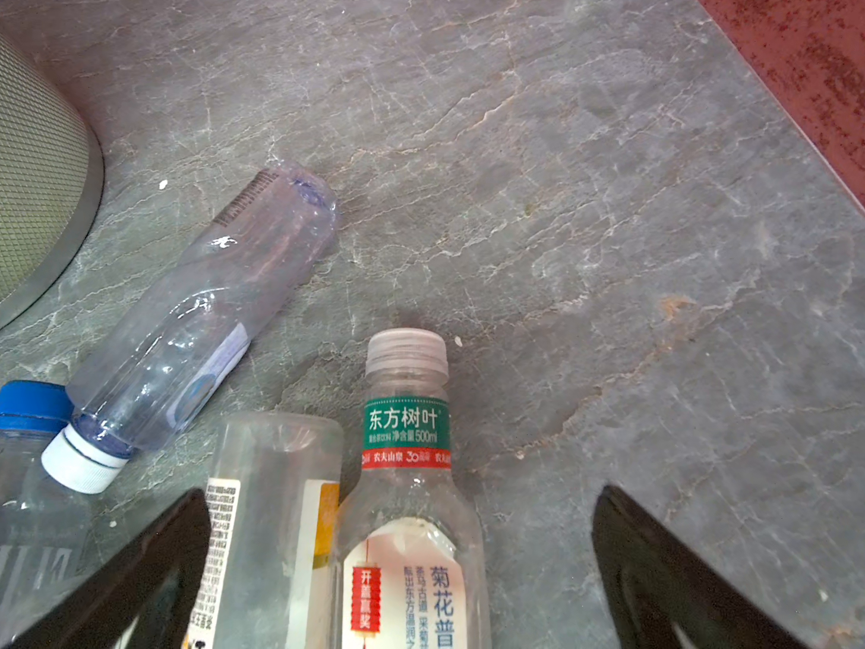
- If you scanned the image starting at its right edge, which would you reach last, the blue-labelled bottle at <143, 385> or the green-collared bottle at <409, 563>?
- The blue-labelled bottle
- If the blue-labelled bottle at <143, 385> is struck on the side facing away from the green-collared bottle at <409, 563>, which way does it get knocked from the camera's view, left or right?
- Right
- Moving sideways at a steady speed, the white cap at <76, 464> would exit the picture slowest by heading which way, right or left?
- Right
